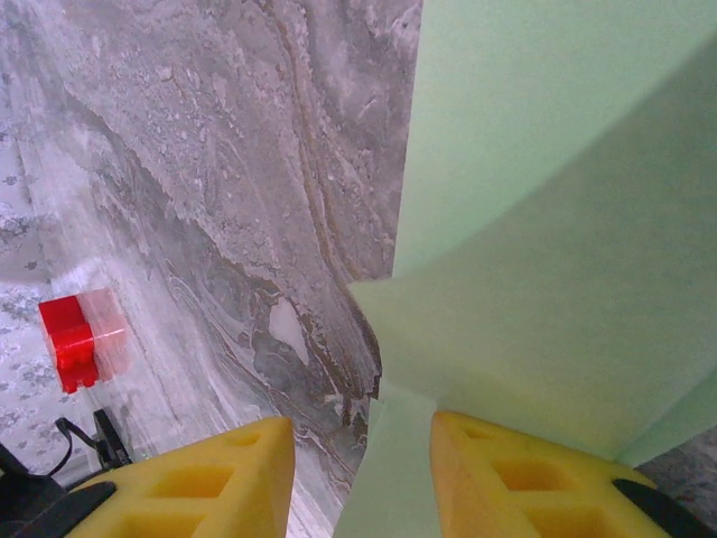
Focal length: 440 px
small red block (x, y): (70, 342)
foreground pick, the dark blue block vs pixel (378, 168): No dark blue block visible.
